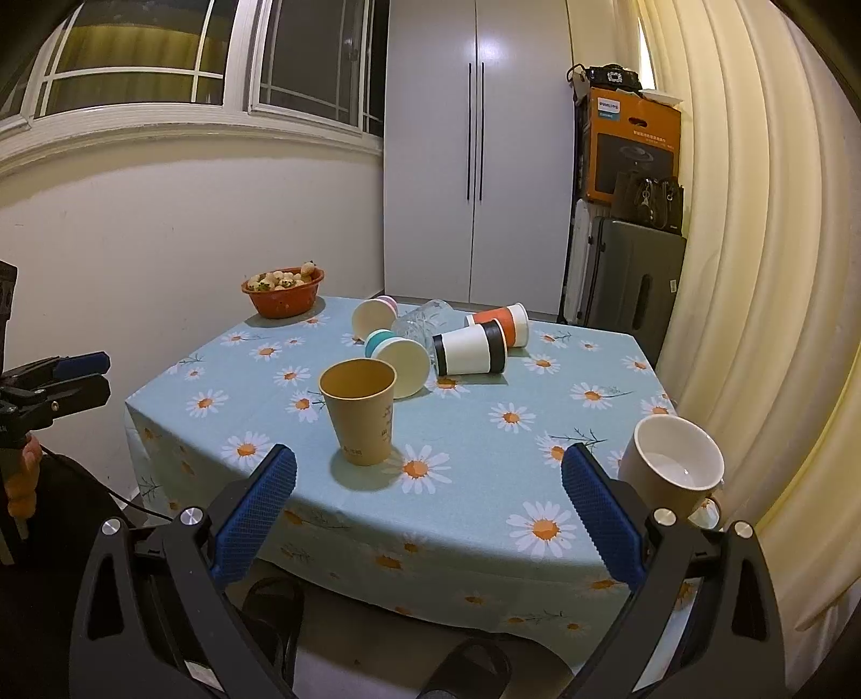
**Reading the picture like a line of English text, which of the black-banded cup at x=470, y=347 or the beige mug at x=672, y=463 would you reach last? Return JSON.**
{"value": "the beige mug"}

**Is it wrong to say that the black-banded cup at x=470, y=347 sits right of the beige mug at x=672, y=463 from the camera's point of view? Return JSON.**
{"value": "yes"}

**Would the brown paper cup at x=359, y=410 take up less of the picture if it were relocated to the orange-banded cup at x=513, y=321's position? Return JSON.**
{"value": "yes"}

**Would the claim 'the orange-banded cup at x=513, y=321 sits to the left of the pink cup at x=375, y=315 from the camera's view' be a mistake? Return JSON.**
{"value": "yes"}

